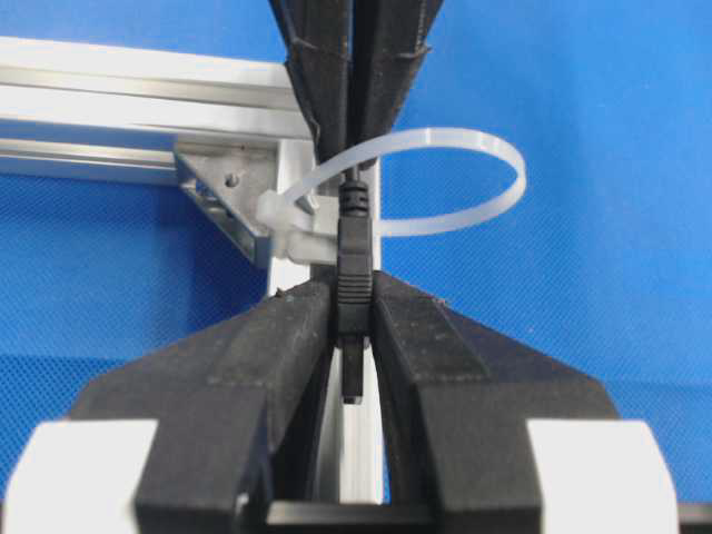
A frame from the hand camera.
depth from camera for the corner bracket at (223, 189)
~20.5 centimetres
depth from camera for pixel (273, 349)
~9.2 centimetres
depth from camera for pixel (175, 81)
~21.6 centimetres
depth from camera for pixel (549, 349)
~21.7 centimetres
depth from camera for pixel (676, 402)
~21.4 centimetres
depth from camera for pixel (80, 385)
~19.5 centimetres
